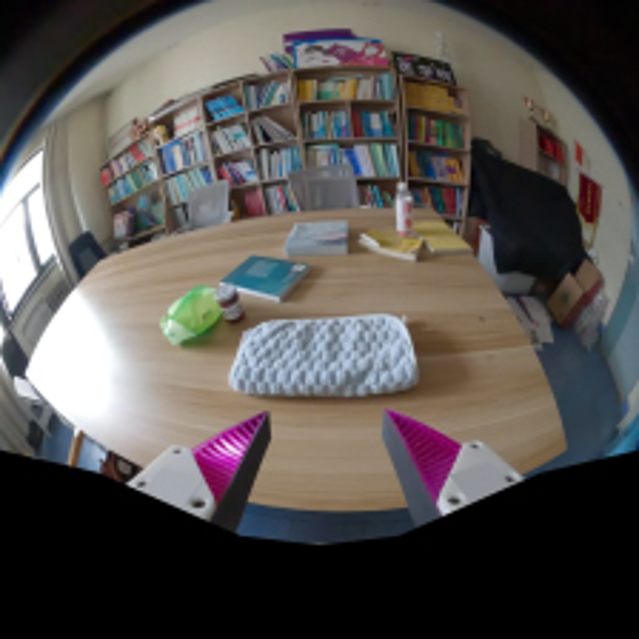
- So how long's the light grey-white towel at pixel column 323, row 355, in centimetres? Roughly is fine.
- Roughly 34 cm at its longest.
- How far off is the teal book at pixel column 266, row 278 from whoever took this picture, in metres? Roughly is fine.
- Roughly 0.72 m.
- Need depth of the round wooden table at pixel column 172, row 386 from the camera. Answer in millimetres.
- Depth: 481 mm.
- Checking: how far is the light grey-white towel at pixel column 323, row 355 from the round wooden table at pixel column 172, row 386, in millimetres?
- I get 353 mm.
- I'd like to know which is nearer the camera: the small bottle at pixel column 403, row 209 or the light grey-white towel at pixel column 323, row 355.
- Should be the light grey-white towel.
